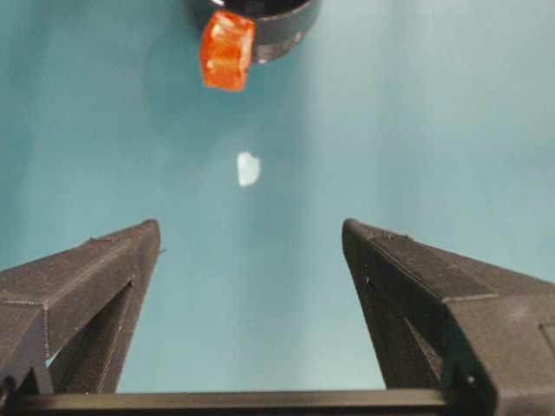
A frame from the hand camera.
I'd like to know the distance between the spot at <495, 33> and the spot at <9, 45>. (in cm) About 27.9 cm apart.
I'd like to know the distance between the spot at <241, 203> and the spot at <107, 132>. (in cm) About 8.3 cm apart.
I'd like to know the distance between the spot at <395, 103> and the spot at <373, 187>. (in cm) About 5.1 cm apart.
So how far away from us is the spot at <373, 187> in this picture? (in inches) 12.3 in or so.
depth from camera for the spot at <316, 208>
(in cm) 30.8 cm, roughly.
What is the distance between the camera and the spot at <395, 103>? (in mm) 321 mm.
